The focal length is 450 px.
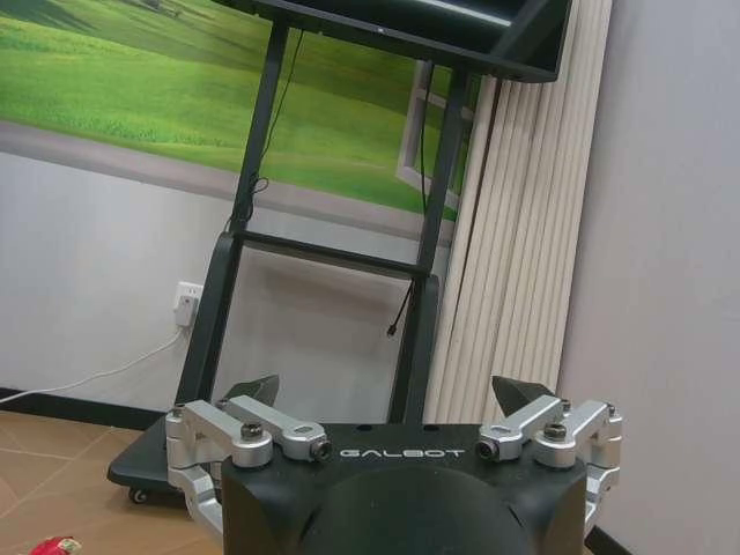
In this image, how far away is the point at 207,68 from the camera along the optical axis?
130.7 cm

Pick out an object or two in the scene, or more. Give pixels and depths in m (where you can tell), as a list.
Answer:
- black TV stand (219, 295): 1.060 m
- floor (47, 463): 0.990 m
- white wall socket (184, 303): 1.265 m
- white cable (106, 374)
- green meadow mural (140, 94): 1.279 m

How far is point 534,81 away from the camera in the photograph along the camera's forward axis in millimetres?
1210

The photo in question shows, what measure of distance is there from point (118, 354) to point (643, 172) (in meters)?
1.494

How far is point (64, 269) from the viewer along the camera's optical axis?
124.6 cm

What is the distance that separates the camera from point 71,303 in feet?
4.096

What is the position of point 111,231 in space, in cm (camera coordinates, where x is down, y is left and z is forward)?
(-13.5, 71.2, 126.5)

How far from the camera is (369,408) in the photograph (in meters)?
1.369

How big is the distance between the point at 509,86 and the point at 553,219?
0.406 metres

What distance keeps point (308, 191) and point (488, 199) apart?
20.65 inches

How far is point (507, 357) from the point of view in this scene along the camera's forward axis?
50.18 inches

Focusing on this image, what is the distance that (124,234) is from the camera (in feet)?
4.169

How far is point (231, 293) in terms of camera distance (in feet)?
4.062

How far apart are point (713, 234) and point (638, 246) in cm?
19.8

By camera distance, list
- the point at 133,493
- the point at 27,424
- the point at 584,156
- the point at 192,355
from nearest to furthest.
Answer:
1. the point at 133,493
2. the point at 192,355
3. the point at 27,424
4. the point at 584,156

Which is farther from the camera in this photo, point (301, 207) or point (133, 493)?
point (301, 207)

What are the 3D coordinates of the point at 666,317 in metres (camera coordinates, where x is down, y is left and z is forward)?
(0.084, -0.673, 1.003)
